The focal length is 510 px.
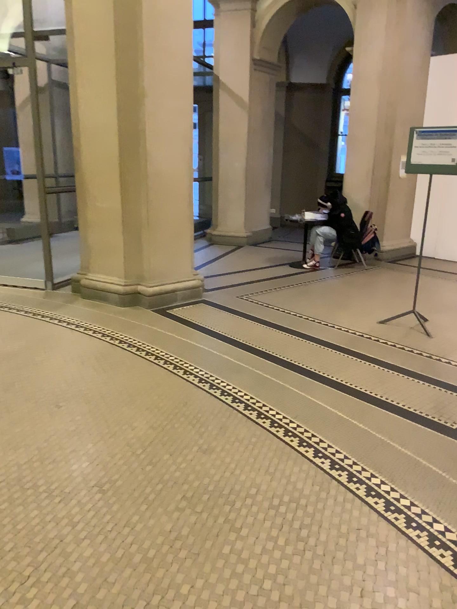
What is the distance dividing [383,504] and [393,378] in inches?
57.4

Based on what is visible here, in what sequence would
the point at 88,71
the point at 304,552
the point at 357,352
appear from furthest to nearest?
the point at 88,71 → the point at 357,352 → the point at 304,552

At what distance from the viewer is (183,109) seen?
498cm

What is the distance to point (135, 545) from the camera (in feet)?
6.66

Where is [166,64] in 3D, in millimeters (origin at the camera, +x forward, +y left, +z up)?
(4844, 584, 2240)

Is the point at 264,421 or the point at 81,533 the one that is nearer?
the point at 81,533

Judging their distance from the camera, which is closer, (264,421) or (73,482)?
(73,482)

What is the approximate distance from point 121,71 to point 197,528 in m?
4.22

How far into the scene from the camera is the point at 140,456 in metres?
2.63

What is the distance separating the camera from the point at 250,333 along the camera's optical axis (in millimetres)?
4543

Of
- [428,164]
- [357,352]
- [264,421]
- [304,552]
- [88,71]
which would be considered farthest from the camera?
[88,71]

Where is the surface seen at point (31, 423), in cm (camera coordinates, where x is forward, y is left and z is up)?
(293, 114, -73)

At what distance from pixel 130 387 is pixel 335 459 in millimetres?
1470

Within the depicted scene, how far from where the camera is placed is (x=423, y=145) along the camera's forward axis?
445cm

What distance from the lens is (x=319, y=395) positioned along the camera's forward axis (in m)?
3.37

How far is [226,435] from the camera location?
2.86 m

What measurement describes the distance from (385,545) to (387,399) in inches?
53.2

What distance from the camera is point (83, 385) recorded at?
344cm

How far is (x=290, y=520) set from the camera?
86.2 inches

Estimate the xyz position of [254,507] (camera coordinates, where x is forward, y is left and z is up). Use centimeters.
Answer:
(228, -12, -94)

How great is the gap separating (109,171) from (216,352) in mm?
2169

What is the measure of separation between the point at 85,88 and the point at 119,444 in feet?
12.1
